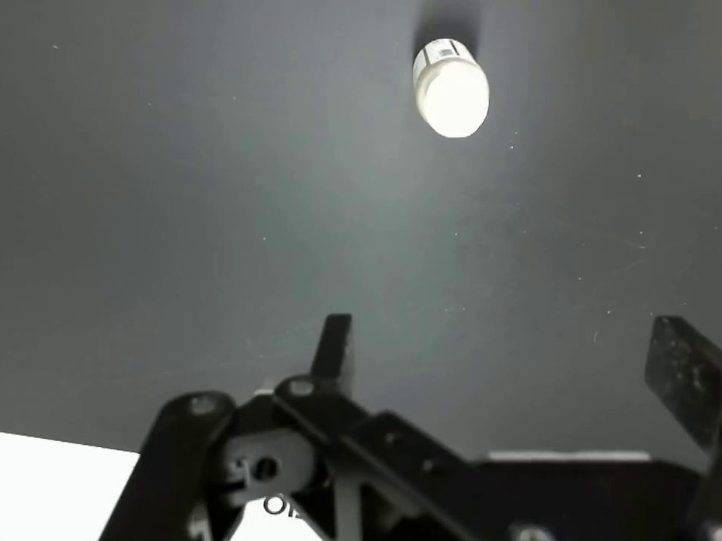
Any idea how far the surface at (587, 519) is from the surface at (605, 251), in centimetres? 49.2 centimeters
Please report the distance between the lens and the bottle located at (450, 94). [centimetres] 35.0 centimeters
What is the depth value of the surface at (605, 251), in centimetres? 52.4 centimeters
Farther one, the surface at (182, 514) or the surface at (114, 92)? The surface at (114, 92)
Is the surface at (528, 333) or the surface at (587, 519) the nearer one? The surface at (587, 519)
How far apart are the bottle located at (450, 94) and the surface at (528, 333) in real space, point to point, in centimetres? 31.6 centimeters
